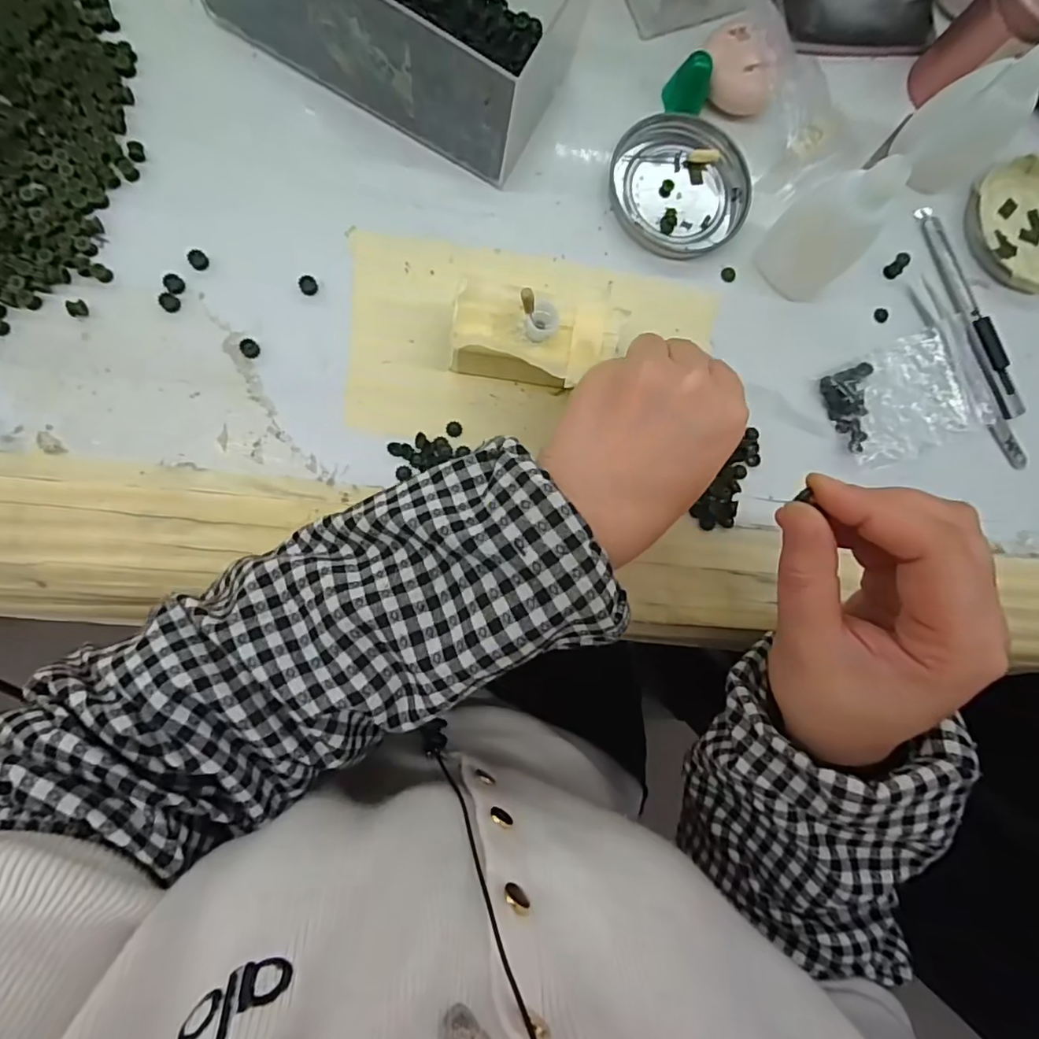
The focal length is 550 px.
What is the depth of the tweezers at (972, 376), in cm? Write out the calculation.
Edge pixels: (919, 281), (1024, 469)
True span across the view ≈ 12.7 cm
Apparent span = √((1024 − 919)² + (469 − 281)²) = 215 px
Depth = focal length × true span ÷ apparent span = 550 × 12.7 ÷ 215 = 32.5 cm
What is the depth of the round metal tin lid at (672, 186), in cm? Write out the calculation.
Edge pixels: (680, 113), (680, 260)
True span across the view ≈ 8.3 cm
Apparent span = 260 − 113 = 147 px
Depth = focal length × true span ÷ apparent span = 550 × 8.3 ÷ 147 = 31.1 cm
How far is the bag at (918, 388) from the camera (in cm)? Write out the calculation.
Edge pixels: (838, 434), (960, 374)
True span across the view ≈ 7.7 cm
Apparent span = √((960 − 838)² + (434 − 374)²) = 136 px
Depth = focal length × true span ÷ apparent span = 550 × 7.7 ÷ 136 = 31.1 cm
